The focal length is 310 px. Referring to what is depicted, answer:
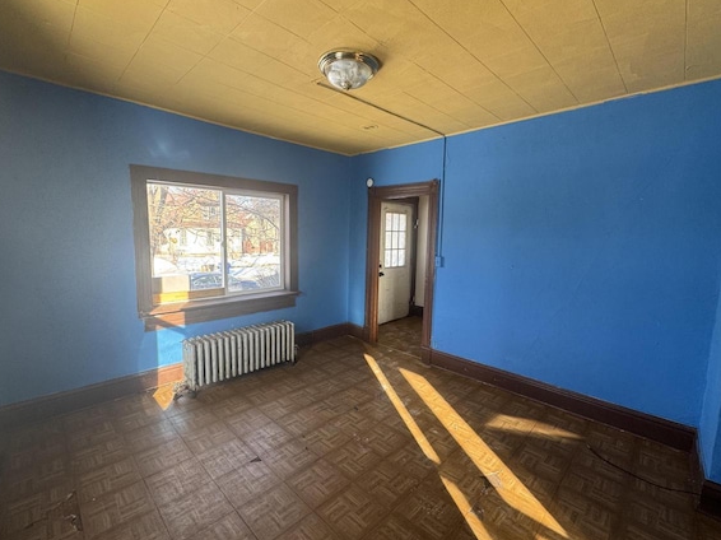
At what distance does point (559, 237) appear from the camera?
2730 mm

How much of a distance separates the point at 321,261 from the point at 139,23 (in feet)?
9.83

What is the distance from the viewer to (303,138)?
3.60 m

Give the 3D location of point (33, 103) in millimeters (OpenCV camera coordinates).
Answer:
(-2362, -1203, 2225)

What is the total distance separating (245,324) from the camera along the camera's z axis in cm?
352

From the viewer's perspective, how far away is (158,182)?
2.86 meters

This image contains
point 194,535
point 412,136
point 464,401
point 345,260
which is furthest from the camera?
point 345,260

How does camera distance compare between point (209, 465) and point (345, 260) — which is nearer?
point (209, 465)

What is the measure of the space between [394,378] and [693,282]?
8.18ft

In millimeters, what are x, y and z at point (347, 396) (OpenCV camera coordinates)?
(-129, 1177, 2911)

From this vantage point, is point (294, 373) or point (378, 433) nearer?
point (378, 433)

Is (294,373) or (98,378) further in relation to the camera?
(294,373)

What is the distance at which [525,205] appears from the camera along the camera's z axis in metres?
2.92

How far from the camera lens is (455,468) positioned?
6.77 ft

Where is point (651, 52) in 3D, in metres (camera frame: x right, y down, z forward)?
(1.65, -1.23, 1.78)

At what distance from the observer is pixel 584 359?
2.65m

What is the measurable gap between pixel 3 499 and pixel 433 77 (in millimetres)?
3580

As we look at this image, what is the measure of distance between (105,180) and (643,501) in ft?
14.3

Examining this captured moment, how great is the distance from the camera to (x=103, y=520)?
1.62 metres

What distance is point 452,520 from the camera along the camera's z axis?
5.52 ft

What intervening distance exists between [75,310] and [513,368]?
12.7 feet

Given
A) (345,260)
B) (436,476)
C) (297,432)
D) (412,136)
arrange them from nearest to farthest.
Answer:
1. (436,476)
2. (297,432)
3. (412,136)
4. (345,260)

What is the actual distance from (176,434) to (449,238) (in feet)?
10.00
